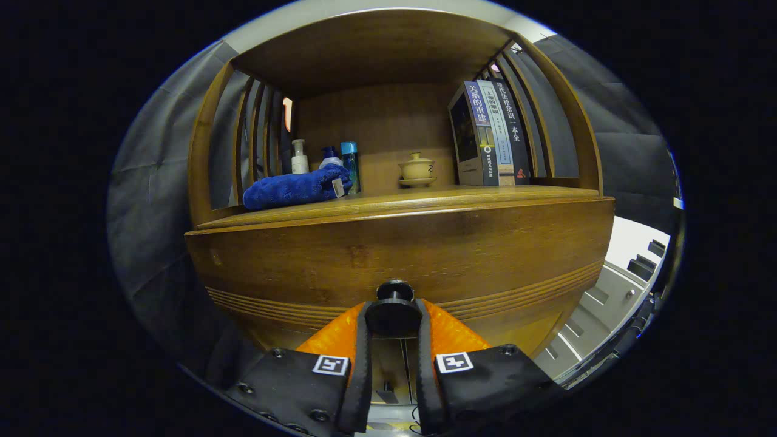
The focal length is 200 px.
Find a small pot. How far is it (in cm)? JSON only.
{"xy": [416, 169], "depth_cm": 42.9}
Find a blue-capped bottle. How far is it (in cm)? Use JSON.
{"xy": [349, 155], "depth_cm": 46.1}
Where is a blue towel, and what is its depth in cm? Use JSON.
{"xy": [284, 190], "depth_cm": 28.0}
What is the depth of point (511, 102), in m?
0.274
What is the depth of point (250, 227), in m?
0.152
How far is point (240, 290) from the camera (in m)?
0.170
